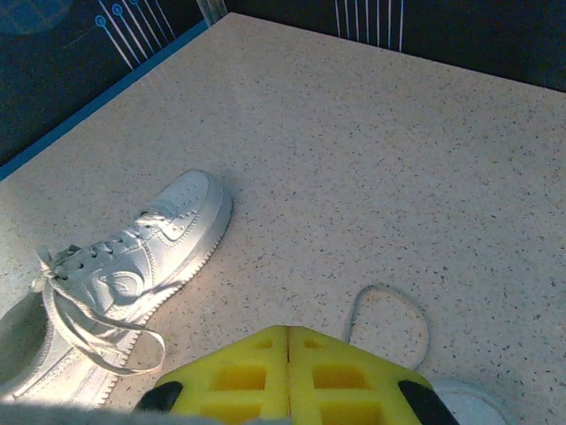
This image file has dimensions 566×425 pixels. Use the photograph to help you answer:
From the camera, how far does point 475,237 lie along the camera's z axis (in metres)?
0.306

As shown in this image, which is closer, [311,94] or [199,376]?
[199,376]

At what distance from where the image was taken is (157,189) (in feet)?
1.464

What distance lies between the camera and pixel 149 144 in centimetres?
50.6

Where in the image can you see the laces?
(106,342)

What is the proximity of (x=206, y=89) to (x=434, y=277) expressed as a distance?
44.2 centimetres

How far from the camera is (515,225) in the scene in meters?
0.303

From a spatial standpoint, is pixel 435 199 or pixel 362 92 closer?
pixel 435 199

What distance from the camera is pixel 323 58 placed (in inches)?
20.41

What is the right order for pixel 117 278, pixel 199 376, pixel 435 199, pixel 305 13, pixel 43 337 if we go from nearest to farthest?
pixel 199 376 < pixel 43 337 < pixel 117 278 < pixel 435 199 < pixel 305 13

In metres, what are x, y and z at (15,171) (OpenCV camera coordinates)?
(-0.452, -0.075, 0.576)

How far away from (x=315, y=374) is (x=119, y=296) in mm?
266

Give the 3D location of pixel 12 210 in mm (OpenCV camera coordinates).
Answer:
(-397, -8, 501)

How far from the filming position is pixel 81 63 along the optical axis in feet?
2.000

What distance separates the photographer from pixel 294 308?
1.021 feet

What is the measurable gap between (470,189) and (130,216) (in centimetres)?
38.6

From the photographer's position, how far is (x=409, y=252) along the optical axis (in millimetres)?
314

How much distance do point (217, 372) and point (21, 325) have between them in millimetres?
286
